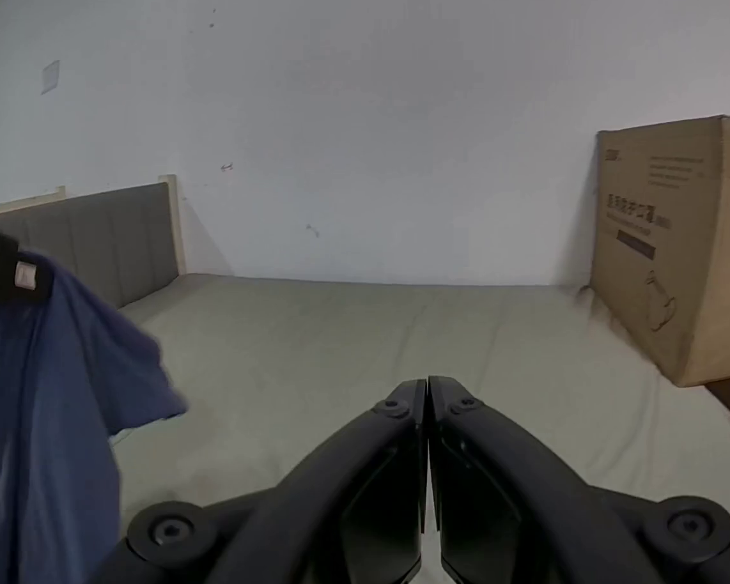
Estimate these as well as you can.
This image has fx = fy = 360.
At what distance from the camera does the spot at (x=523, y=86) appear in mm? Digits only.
878
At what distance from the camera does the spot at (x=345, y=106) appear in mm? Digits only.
1034
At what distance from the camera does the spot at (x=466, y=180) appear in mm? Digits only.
1027
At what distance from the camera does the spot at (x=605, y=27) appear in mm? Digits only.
726
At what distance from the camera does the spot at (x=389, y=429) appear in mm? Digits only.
84
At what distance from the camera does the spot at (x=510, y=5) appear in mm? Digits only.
787
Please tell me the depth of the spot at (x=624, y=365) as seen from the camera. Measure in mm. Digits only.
601
